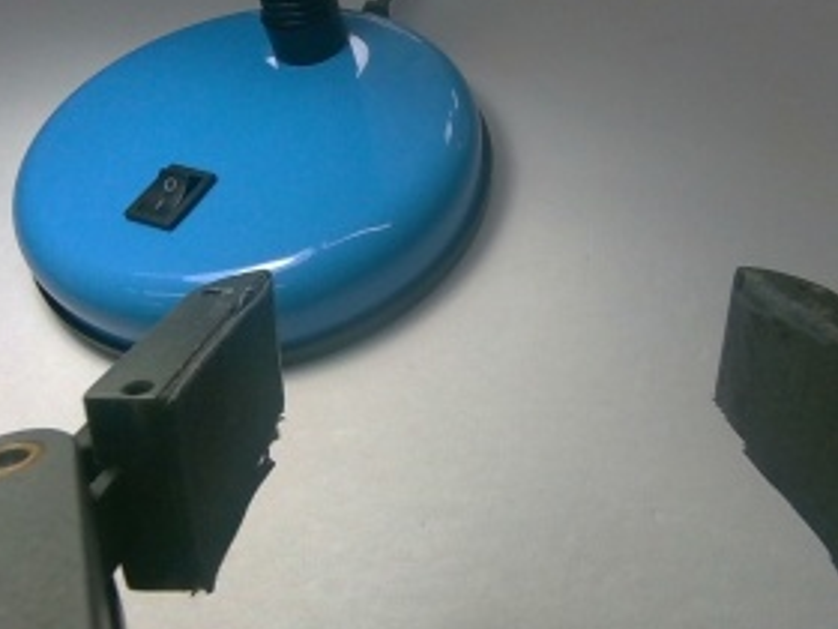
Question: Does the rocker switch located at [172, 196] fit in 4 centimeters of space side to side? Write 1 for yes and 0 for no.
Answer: 1

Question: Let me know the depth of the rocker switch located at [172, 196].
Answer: 17.0 centimeters

